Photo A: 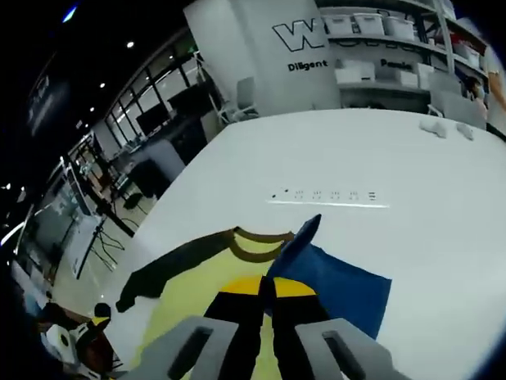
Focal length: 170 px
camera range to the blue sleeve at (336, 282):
207 millimeters
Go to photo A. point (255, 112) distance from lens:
1876 millimeters
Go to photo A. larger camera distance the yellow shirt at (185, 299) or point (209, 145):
Point (209, 145)
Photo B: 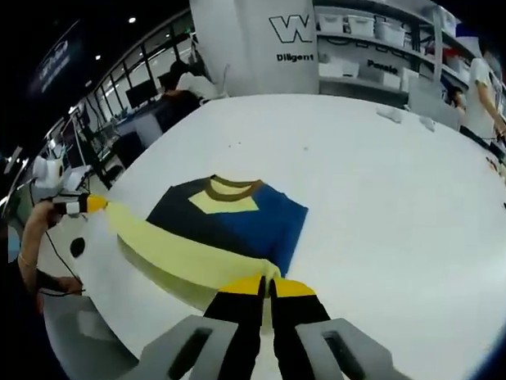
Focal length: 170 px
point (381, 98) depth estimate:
1664 millimeters
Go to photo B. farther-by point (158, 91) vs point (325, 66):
1425 millimeters
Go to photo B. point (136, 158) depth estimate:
2131 millimeters
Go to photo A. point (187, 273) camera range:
323 millimeters
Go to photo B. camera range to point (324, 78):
1475 millimeters
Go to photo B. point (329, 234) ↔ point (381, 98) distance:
2567 millimeters
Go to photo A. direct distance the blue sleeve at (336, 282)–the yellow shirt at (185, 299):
281 millimeters
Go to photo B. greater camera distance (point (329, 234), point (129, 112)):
Point (129, 112)
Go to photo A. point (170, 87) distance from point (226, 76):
1991 millimeters
